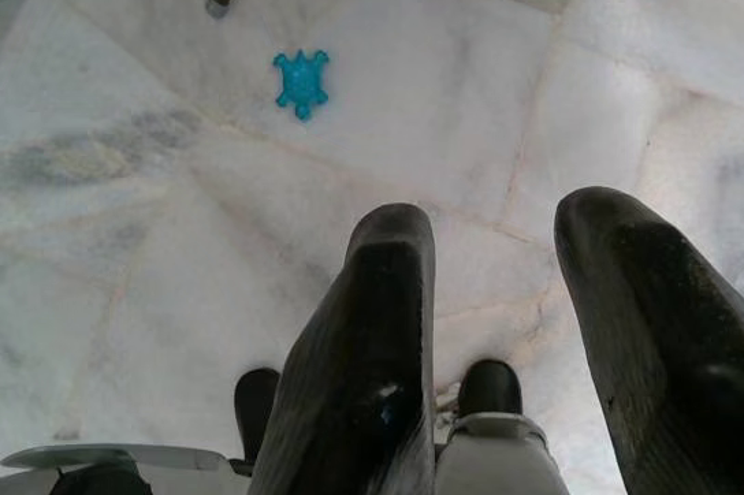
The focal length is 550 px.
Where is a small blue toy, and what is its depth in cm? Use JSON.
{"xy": [302, 73], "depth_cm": 69.4}
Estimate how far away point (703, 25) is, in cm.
68.8
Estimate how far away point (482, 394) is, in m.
0.612
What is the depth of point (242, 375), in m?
0.659
